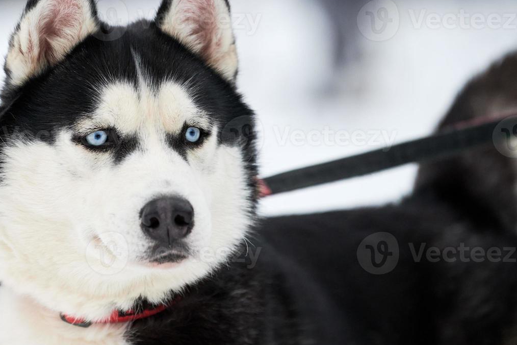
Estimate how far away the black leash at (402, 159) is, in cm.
212.0
